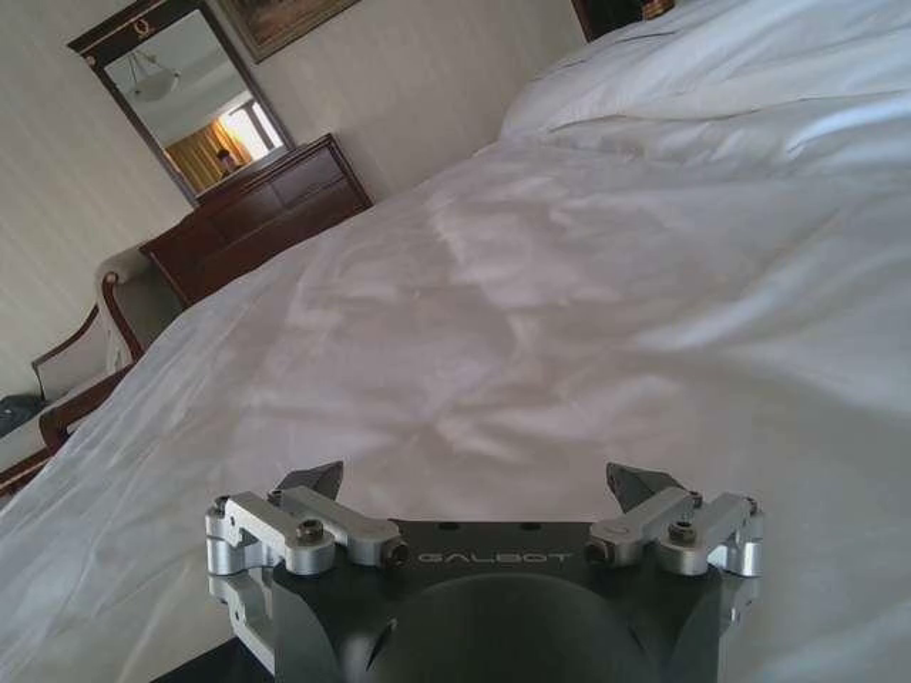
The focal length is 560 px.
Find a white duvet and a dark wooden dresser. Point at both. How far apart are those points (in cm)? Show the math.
White duvet: at (659, 281), depth ≈ 39.7 cm
Dark wooden dresser: at (271, 209), depth ≈ 290.4 cm
Offset across the image ≈ 127.1 cm
Depth offset = 290.4 - 39.7 = 250.7 cm
Distance = √(offset across the image² + depth offset²) = √(127.1² + 250.7²) = 281.1 cm
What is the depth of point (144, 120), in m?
3.047
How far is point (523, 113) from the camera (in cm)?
134.2
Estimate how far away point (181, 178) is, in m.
3.165
